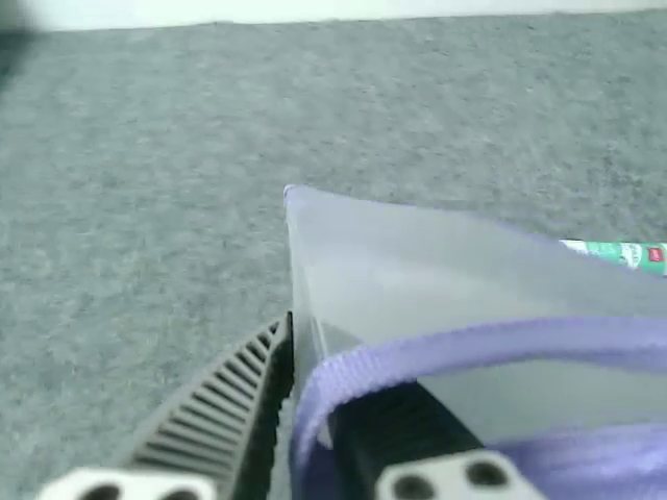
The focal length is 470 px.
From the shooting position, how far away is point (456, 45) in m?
0.421

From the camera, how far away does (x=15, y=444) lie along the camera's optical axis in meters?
0.249

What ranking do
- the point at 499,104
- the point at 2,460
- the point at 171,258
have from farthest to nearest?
1. the point at 499,104
2. the point at 171,258
3. the point at 2,460

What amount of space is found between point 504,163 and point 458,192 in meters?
0.046

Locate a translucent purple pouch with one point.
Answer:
(438, 272)

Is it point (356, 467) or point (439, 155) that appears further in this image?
point (439, 155)

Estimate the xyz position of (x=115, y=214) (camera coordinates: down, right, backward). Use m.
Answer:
(-0.025, -0.150, -0.327)

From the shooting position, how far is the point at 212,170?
0.347 metres

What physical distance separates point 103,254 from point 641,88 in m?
0.433

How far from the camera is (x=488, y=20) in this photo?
0.440 metres

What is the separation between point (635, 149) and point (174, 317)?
34.8 centimetres

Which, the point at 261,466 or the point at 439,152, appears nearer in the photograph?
the point at 261,466

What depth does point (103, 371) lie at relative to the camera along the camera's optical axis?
0.881 feet

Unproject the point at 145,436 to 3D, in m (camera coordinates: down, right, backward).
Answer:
(0.032, -0.032, -0.082)

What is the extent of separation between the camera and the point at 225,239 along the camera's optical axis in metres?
0.315

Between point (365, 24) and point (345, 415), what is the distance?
424 mm

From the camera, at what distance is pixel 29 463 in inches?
9.61

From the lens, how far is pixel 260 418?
91 millimetres
